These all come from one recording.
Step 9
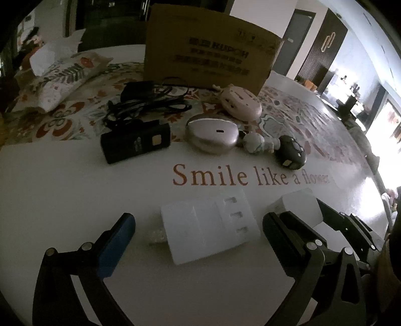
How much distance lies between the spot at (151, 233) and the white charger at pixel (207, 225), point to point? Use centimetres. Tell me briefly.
Roughly 4.6 centimeters.
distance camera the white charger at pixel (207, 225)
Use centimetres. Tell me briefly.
About 10.6 centimeters from the camera.
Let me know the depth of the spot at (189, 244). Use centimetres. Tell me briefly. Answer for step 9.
Approximately 9.7 centimeters.
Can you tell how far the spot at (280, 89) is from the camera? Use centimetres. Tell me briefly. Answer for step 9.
I'd say 41.8 centimeters.
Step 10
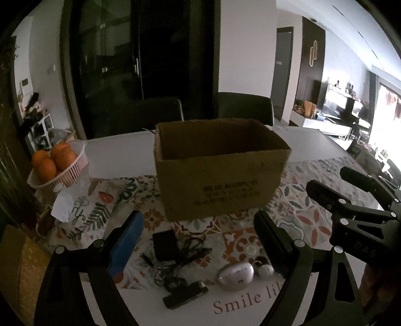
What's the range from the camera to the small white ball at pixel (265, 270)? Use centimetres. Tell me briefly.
It's roughly 19.5 centimeters from the lens.
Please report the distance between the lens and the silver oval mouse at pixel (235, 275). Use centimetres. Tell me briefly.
Close to 19.0 centimeters.
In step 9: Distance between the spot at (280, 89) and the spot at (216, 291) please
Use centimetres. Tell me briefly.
Estimated: 56.0 centimeters.
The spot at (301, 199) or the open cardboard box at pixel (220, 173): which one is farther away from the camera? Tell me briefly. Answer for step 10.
the spot at (301, 199)
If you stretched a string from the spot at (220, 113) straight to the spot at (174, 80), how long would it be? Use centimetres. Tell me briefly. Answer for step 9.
Close to 10.3 centimeters.
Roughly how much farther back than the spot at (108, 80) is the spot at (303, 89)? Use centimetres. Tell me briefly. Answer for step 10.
Looks like 90.5 centimeters.
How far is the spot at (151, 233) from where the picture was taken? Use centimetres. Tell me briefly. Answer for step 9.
The depth is 11.1 centimeters.
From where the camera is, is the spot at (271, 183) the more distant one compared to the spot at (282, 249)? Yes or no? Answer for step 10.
Yes.
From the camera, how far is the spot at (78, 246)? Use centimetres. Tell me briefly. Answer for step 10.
Close to 18.7 centimeters.
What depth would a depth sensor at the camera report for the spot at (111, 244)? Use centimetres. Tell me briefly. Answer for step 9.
I'd estimate 7.2 centimeters.
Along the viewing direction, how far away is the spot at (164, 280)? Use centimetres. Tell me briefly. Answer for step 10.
Around 19.7 centimeters.
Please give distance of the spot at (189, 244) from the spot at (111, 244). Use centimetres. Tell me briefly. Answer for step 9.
5.2 centimeters
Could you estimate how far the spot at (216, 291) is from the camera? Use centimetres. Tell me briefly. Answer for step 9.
Roughly 9.6 centimeters.
